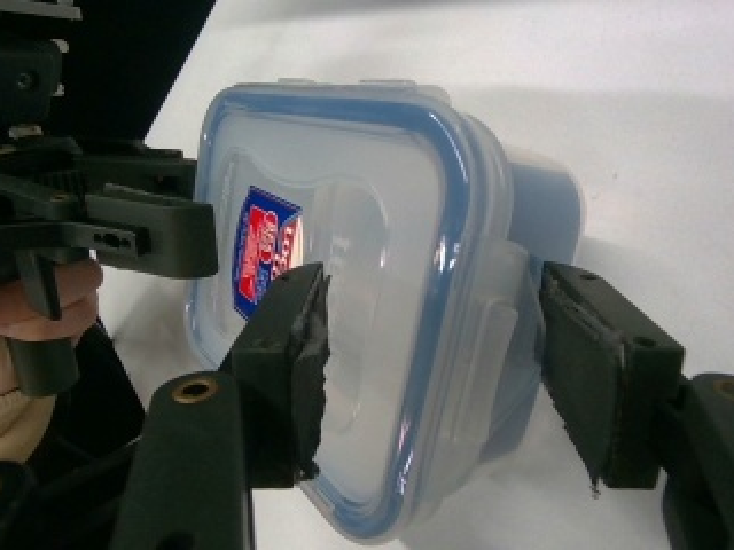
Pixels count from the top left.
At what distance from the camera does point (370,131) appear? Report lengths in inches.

Point (370,131) sits about 3.6in away.

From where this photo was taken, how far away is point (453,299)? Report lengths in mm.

Point (453,299) sits about 76mm away.

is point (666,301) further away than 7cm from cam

Yep

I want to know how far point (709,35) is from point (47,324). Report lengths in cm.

Around 25.6cm.

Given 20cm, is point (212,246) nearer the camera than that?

Yep

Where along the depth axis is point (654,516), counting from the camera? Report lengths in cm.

10.6cm, roughly.

